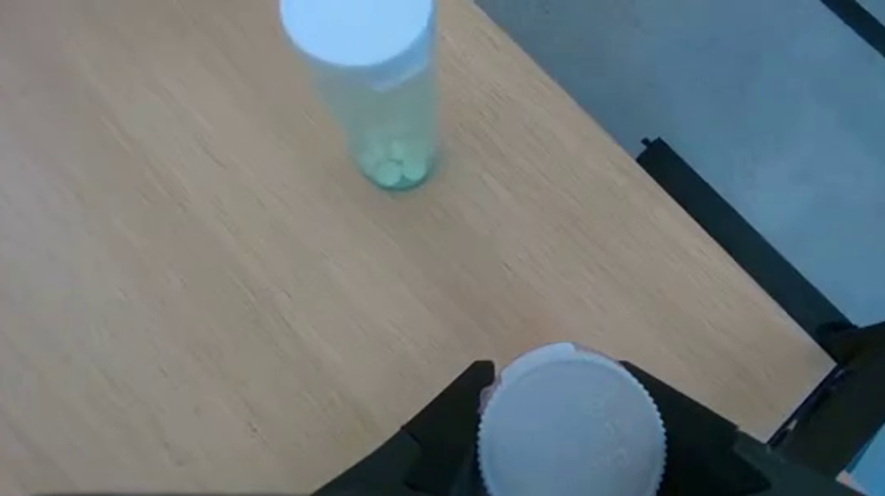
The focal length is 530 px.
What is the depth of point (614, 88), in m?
0.73
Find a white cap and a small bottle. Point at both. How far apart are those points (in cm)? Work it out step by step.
White cap: pixel (570, 433), depth: about 7.5 cm
Small bottle: pixel (363, 39), depth: about 8.7 cm
Gap across the image: about 7.1 cm
Depth gap = 8.7 - 7.5 = 1.2 cm
Distance = sqrt(gap across the image^2 + depth gap^2) = sqrt(7.1^2 + 1.2^2) = 7.2 cm
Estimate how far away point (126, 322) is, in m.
0.14
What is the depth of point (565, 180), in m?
0.15
